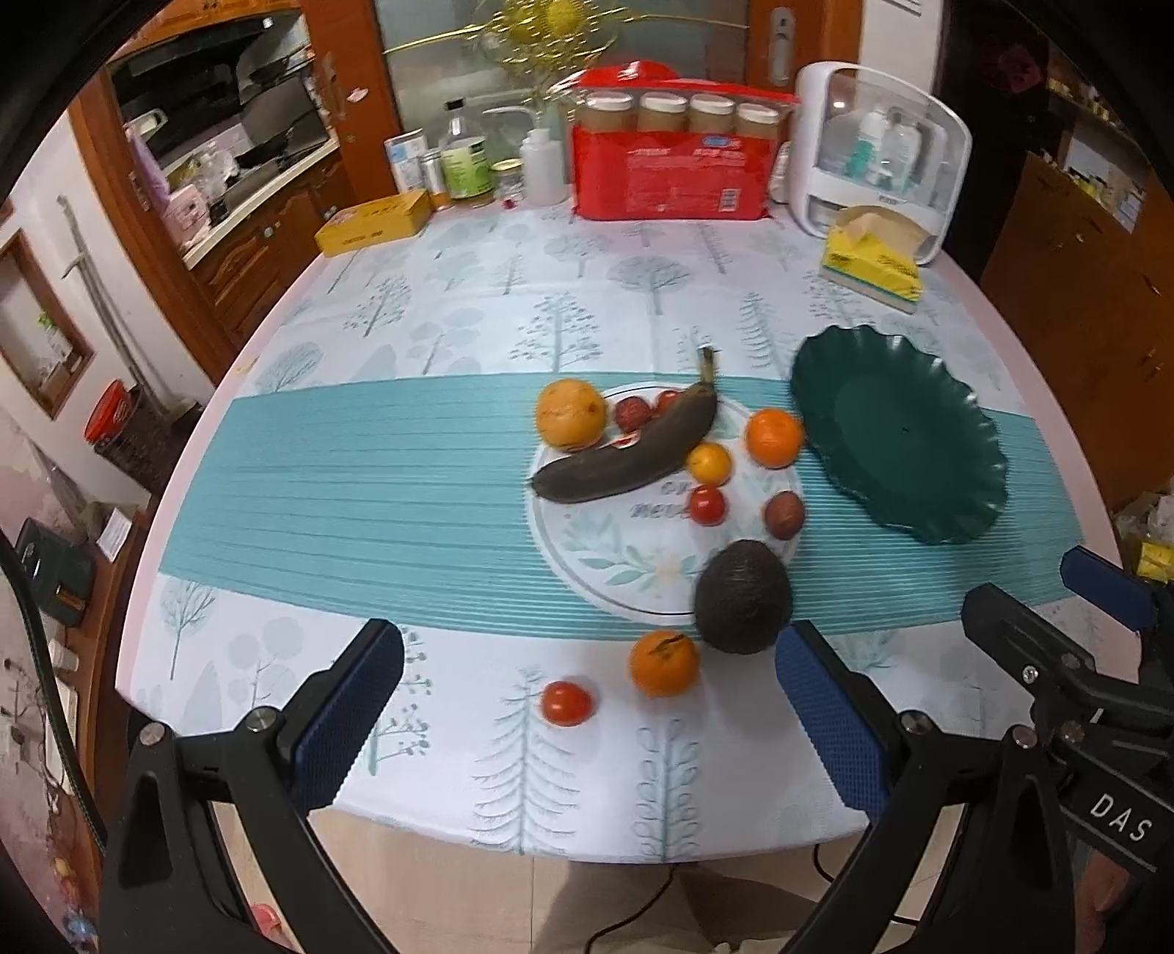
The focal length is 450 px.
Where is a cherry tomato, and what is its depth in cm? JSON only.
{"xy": [567, 703], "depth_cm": 22.6}
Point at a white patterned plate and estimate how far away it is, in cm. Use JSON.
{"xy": [624, 558], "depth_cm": 29.2}
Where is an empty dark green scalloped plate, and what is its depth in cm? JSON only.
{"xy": [899, 434], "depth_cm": 32.6}
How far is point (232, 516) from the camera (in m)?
0.327
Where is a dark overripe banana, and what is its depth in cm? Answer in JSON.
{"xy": [632, 459], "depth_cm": 29.5}
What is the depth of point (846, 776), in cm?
6.6
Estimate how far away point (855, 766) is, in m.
0.063
